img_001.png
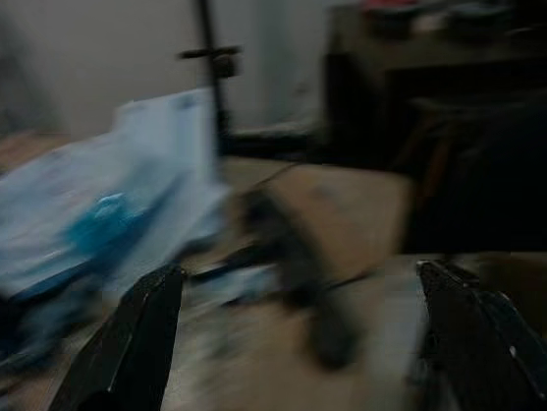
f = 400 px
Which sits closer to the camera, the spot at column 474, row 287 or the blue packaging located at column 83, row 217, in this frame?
The spot at column 474, row 287.

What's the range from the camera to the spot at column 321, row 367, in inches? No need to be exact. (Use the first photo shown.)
11 in.

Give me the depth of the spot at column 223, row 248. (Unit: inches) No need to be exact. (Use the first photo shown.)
15 in.

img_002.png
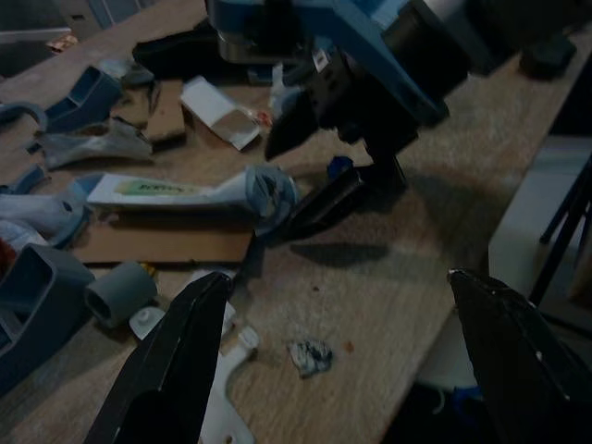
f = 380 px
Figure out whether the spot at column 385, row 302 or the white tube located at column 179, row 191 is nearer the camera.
The spot at column 385, row 302.

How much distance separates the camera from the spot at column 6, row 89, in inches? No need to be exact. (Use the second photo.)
20 in.

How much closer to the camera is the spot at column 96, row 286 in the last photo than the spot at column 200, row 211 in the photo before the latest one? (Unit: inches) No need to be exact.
7 in.

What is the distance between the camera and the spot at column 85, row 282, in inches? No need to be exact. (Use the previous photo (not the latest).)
13 in.

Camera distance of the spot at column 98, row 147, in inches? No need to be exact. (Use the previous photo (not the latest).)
16 in.

